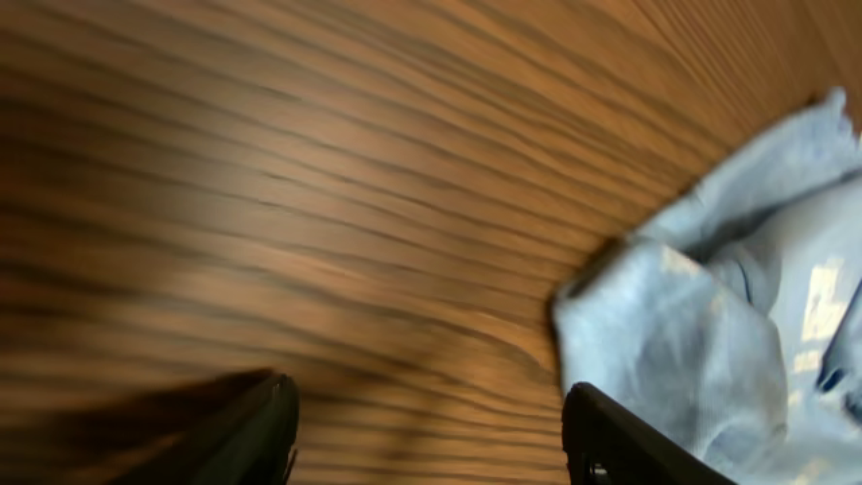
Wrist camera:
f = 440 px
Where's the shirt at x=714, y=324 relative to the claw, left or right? Right
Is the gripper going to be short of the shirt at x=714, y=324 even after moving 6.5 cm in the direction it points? No
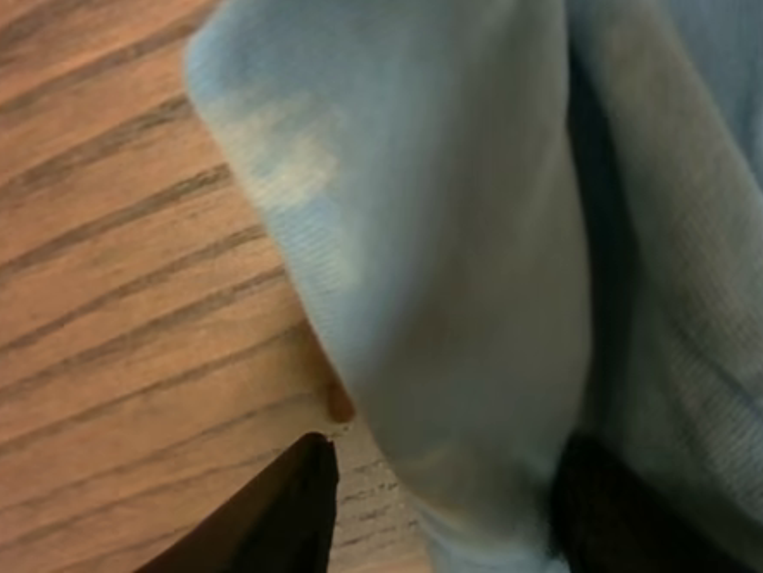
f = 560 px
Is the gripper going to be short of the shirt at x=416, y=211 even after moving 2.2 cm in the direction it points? No
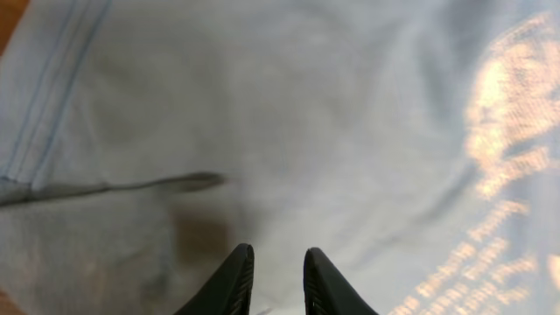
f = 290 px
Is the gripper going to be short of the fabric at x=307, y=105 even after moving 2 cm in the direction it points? Yes
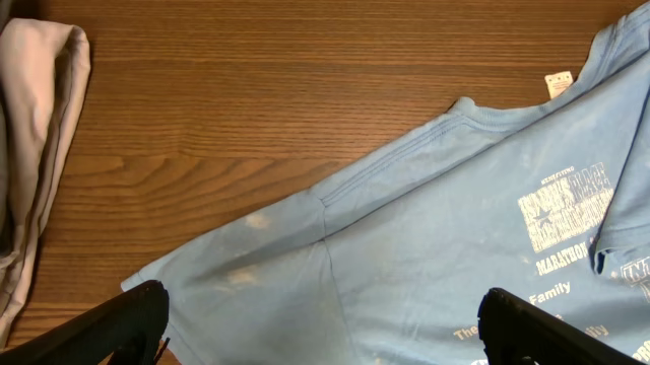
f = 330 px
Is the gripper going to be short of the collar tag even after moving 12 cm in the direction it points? Yes
